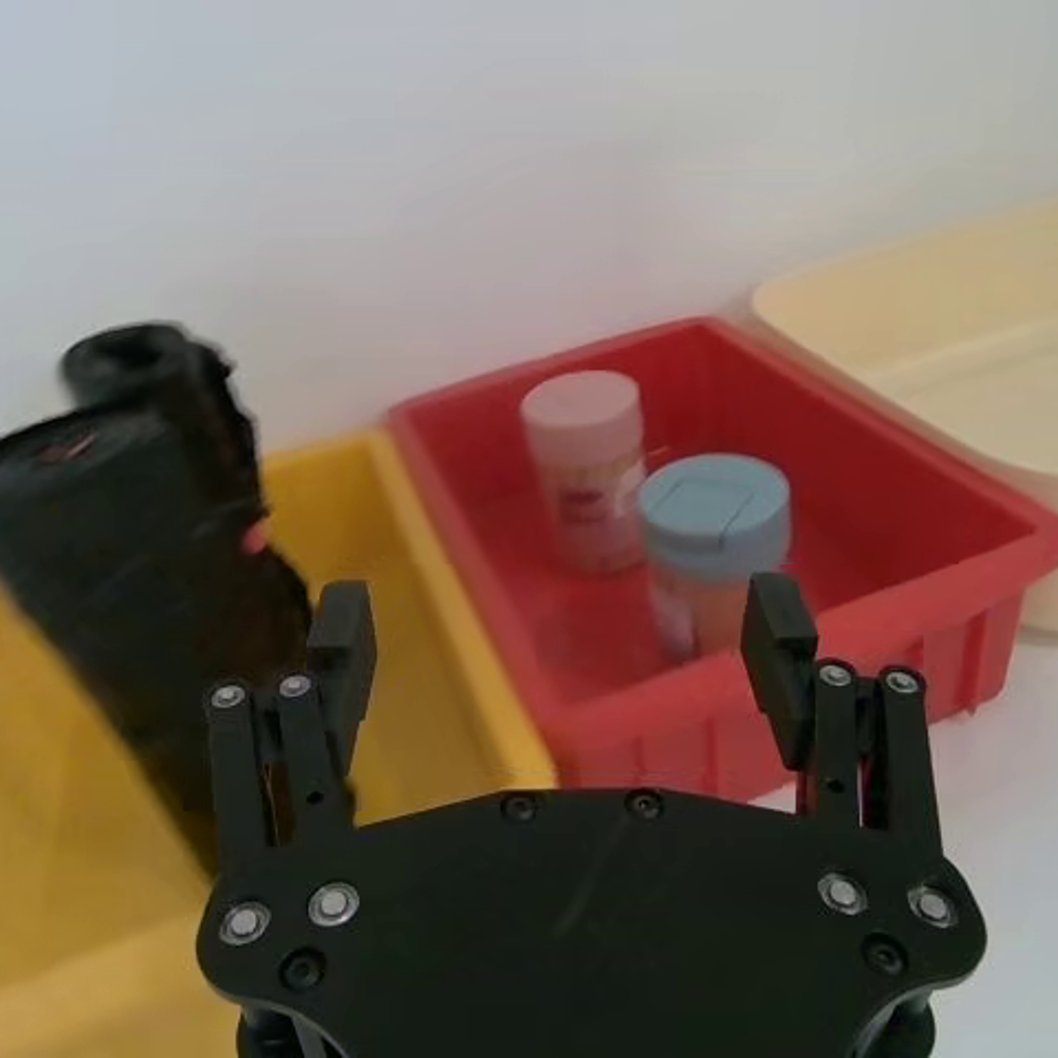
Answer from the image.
Query: Determine whether the pink-lidded jar @ 583,417 is narrower than 1 inch.
Result: No.
Query: Next: overall length of the pink-lidded jar @ 583,417. Report lengths in inches. Tell me briefly.
Result: Measured along its longest side, the pink-lidded jar @ 583,417 is about 3.6 inches.
